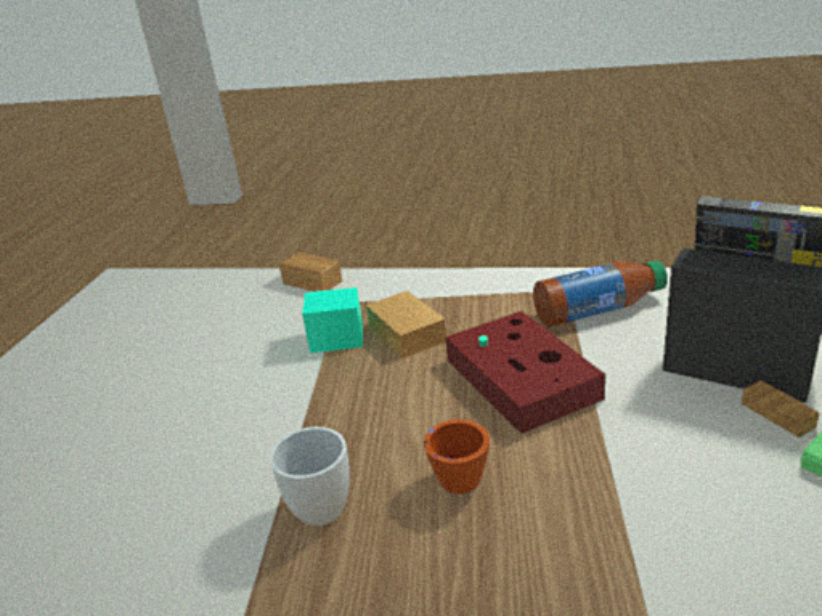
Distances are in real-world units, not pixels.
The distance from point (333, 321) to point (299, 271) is 148 millimeters.
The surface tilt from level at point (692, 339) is 90 deg.
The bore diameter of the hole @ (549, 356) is 21 millimeters.
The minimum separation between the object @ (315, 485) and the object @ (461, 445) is 55 millimeters.
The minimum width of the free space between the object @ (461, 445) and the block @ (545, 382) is 46 millimeters.
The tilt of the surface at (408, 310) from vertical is 90 deg.
